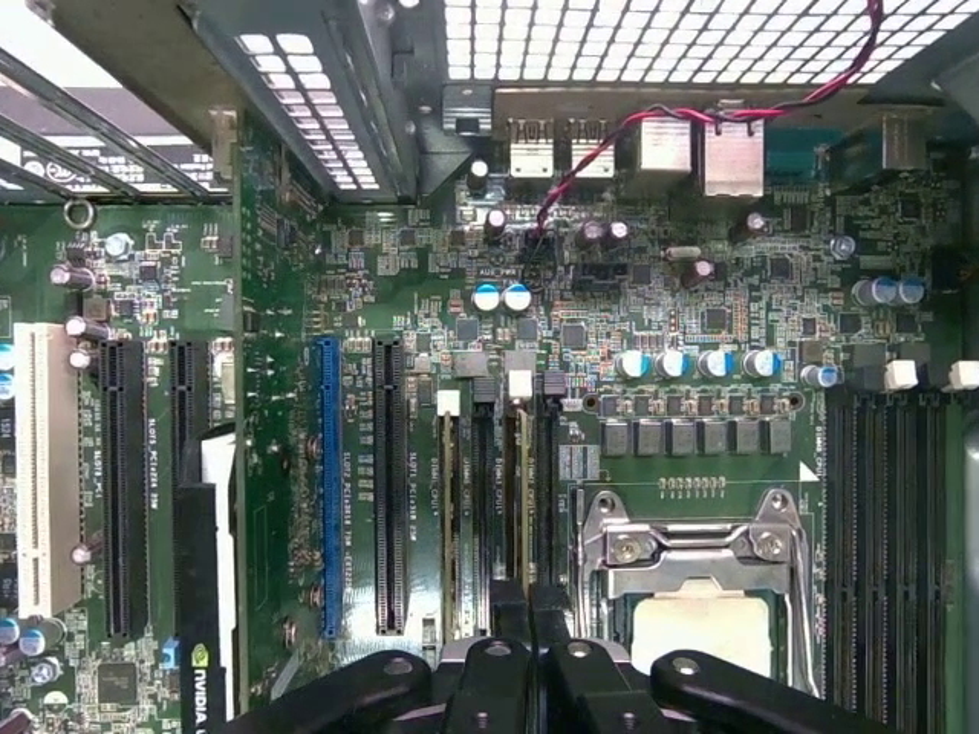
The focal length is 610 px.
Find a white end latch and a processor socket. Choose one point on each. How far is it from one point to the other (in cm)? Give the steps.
White end latch: at (520, 383), depth ≈ 17.3 cm
Processor socket: at (696, 604), depth ≈ 18.7 cm
Gap in the image plane ≈ 8.8 cm
Depth gap = 18.7 - 17.3 = 1.4 cm
Total distance = √(gap in the image plane² + depth gap²) = √(8.8² + 1.4²) = 8.9 cm
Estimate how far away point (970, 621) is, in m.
0.195
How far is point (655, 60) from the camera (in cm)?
14.4
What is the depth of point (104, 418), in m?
0.181
